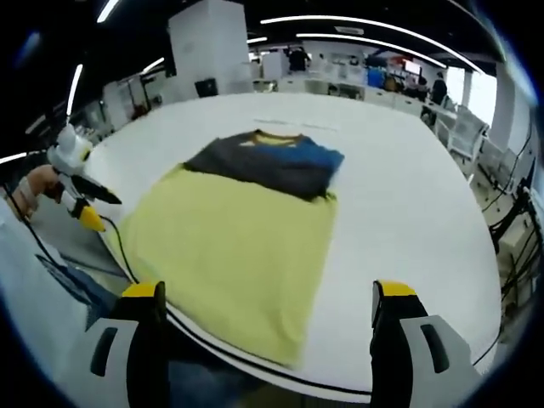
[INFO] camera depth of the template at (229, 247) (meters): 0.224
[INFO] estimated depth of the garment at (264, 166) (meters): 0.344
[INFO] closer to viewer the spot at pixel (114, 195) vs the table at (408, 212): table at (408, 212)
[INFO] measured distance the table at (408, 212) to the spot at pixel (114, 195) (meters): 0.571
